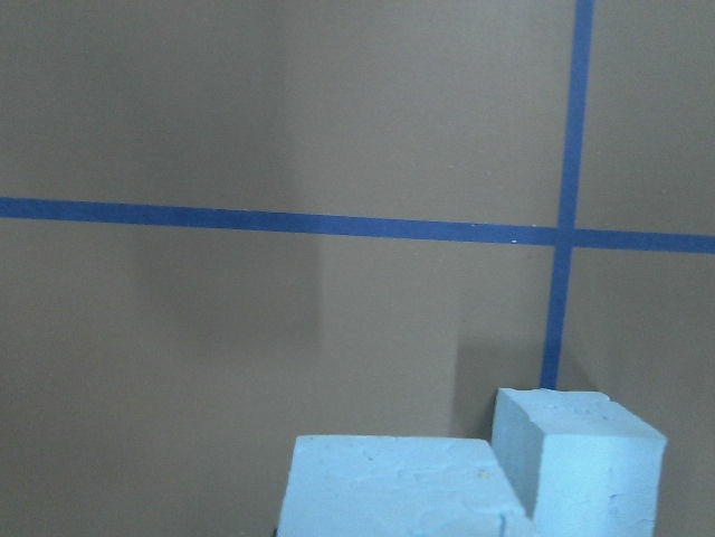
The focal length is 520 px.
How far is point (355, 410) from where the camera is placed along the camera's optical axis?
284mm

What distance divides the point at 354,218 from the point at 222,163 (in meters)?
0.07

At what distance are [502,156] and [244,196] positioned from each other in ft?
0.45

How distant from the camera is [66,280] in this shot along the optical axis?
0.26 metres

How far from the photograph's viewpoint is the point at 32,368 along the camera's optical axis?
265 mm

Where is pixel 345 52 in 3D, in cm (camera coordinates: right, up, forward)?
(-0.6, 11.0, 26.2)

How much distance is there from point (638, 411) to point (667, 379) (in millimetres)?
25

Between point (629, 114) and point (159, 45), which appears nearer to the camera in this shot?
point (159, 45)

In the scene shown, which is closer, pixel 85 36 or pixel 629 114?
pixel 85 36

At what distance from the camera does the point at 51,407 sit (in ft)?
0.88

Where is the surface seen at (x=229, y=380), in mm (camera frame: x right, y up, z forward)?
(-68, -59, 276)

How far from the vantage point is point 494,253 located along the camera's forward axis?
0.28 metres

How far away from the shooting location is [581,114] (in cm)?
27.7

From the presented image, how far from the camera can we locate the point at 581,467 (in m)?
0.23

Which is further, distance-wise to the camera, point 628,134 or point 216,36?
point 628,134

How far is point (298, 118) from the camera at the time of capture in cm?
26.3

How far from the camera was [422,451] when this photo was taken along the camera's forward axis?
0.533 ft

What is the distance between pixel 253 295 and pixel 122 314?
6.7cm

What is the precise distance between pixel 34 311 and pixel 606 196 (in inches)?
12.07

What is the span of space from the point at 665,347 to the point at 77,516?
0.34m

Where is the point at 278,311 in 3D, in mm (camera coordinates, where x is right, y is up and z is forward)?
(-42, -22, 274)
